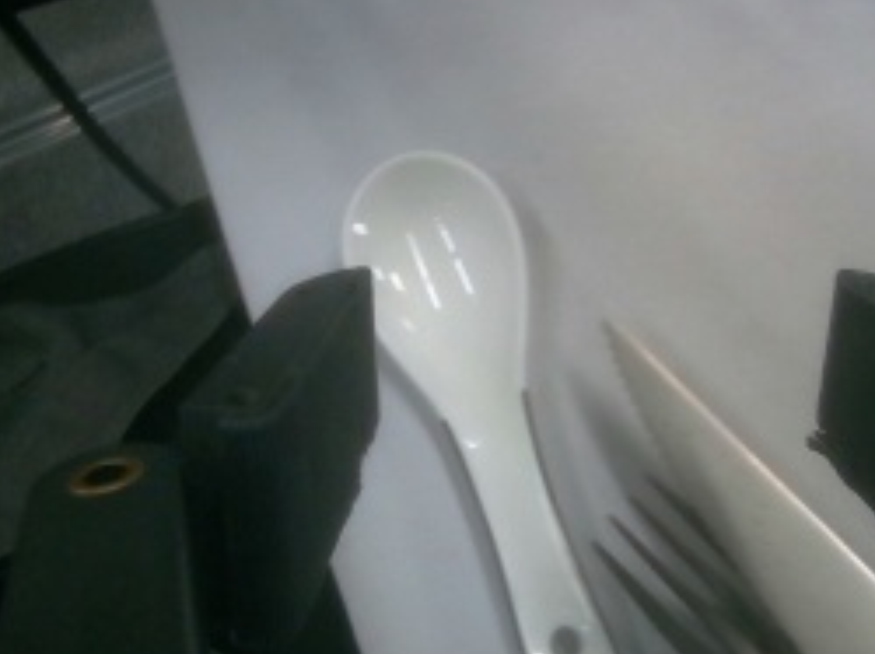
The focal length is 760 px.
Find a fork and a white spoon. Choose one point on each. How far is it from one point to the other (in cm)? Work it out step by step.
Fork: pixel (673, 571), depth ≈ 15.4 cm
White spoon: pixel (432, 232), depth ≈ 18.9 cm
Offset in the image plane ≈ 8.8 cm
Depth offset = 18.9 - 15.4 = 3.5 cm
Straight-line distance = √(offset in the image plane² + depth offset²) = √(8.8² + 3.5²) = 9.5 cm
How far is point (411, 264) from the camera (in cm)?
18.7
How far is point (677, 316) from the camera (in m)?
0.19
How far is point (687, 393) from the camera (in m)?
0.17
